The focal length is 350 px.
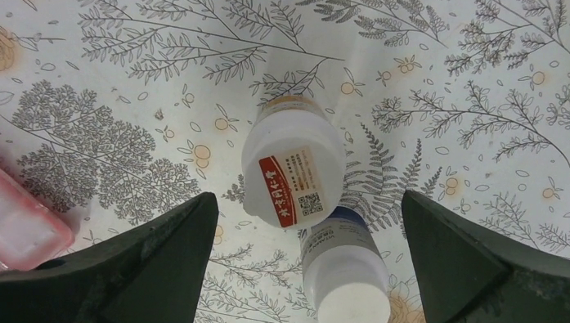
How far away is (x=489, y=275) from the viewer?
74 mm

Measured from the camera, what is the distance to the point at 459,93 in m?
0.235

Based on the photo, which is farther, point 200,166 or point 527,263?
point 200,166

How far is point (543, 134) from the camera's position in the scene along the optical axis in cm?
24.3

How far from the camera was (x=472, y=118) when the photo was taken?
24.0 cm

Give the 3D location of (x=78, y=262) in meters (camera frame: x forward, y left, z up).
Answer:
(0.080, 0.045, -0.022)

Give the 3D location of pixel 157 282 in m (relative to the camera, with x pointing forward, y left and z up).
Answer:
(0.096, 0.033, -0.032)

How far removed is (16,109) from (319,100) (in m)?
0.198

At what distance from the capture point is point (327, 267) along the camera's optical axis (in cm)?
19.1

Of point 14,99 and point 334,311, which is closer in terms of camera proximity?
point 334,311

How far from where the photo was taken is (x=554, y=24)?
22.2 cm

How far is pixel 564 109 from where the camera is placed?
0.781 feet

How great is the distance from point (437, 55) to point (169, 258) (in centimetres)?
20.9

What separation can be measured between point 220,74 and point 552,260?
8.08 inches

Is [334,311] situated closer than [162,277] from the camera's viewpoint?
No

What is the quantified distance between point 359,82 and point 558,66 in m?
0.140

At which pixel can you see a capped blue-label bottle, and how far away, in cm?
(345, 282), 17.9 cm

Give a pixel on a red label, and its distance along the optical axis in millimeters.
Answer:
(294, 172), 137 millimeters

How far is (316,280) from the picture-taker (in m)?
0.195
